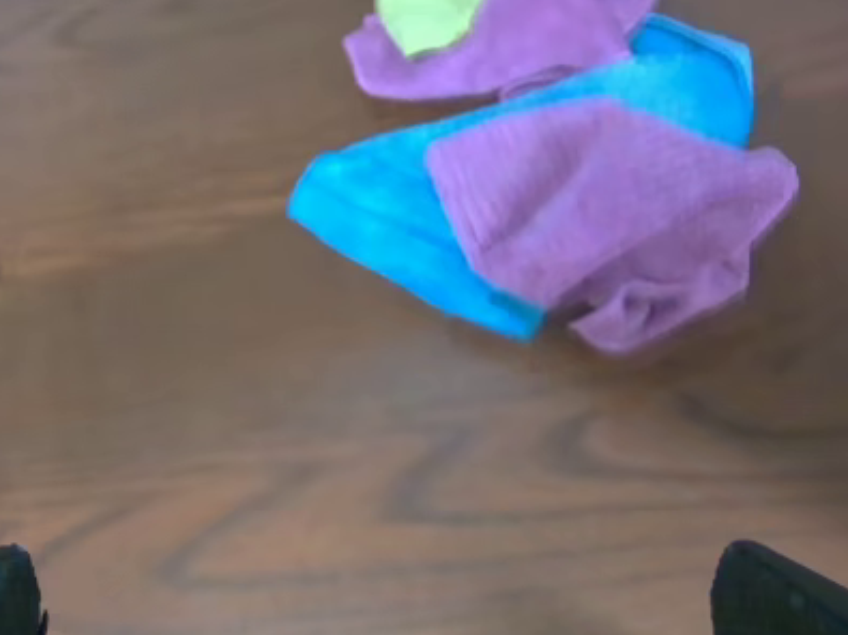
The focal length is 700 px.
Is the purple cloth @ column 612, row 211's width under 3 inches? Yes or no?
no
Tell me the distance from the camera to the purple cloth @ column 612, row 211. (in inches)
13.5 inches
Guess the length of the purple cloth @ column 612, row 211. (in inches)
7.3 inches
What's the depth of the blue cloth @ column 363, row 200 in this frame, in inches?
18.3 inches
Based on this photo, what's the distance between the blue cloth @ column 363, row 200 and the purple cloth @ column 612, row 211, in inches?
6.9 inches
